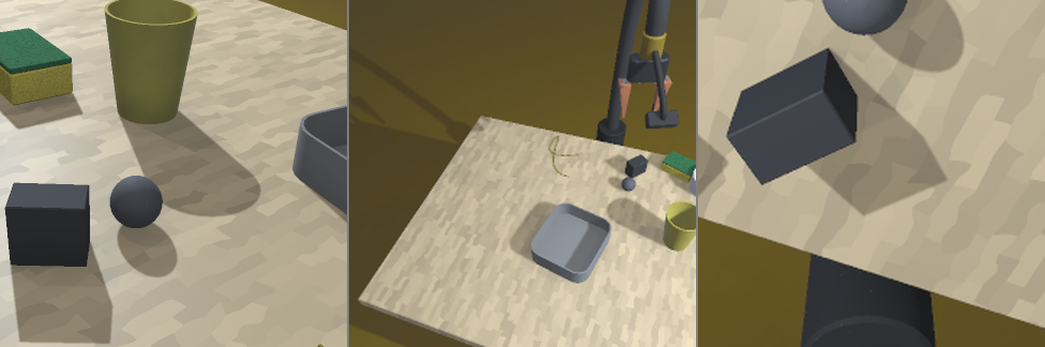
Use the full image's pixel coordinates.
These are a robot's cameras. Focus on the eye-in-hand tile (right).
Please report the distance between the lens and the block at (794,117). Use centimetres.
about 33.2 cm
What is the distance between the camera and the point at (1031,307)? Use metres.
about 0.462 m
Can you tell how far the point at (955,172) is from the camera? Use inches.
about 16.0 in
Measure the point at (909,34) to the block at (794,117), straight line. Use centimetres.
about 7.6 cm
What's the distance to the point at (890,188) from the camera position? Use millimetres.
about 413 mm
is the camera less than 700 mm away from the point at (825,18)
yep
